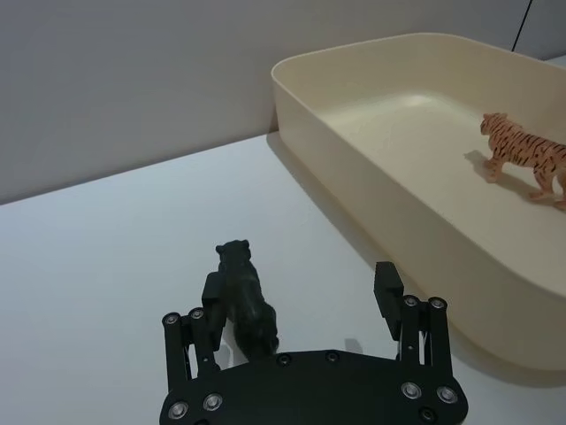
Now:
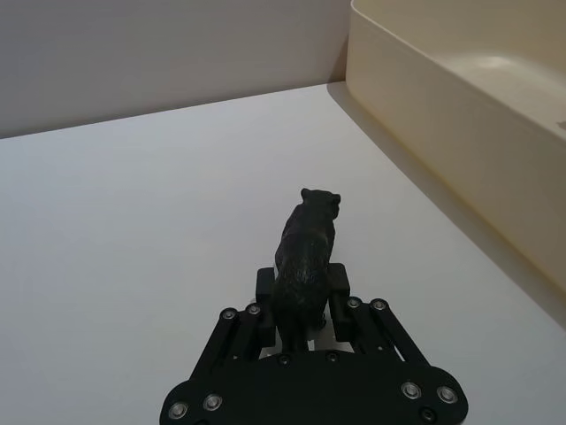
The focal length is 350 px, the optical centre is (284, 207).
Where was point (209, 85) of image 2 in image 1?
[159, 146]
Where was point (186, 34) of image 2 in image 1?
[133, 108]
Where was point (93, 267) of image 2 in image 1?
[49, 318]
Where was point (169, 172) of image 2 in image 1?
[120, 229]
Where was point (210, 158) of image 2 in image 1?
[156, 213]
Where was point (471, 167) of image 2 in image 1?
[364, 208]
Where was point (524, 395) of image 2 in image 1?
hidden
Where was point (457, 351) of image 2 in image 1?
hidden
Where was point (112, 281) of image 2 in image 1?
[64, 328]
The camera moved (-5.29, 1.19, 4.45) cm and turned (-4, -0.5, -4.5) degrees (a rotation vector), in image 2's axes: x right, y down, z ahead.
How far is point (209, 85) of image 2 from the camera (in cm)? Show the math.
In image 1: (159, 146)
Lens distortion: small
With the camera's turn undone = (159, 146) rotated by (4, 0.5, 4.5) degrees = (167, 111)
Disparity in x = 167 - 209 = -42 px
Pixels from centre = 167 - 284 = -117 px
Depth = (focal length * move right - pixels from centre * move ahead) / disparity = (350 * (-5.29) - (-117) * 4.45) / (-42) = (-1851.5 - (-520.65)) / (-42) = -1330.85 / (-42) = 31.7 cm
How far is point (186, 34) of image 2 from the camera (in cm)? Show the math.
In image 1: (133, 108)
Lens distortion: small
With the camera's turn undone = (133, 108) rotated by (4, 0.5, 4.5) degrees = (142, 70)
Disparity in x = 142 - 186 = -44 px
Pixels from centre = 142 - 284 = -142 px
Depth = (focal length * move right - pixels from centre * move ahead) / disparity = (350 * (-5.29) - (-142) * 4.45) / (-44) = (-1851.5 - (-631.9)) / (-44) = -1219.6 / (-44) = 27.7 cm
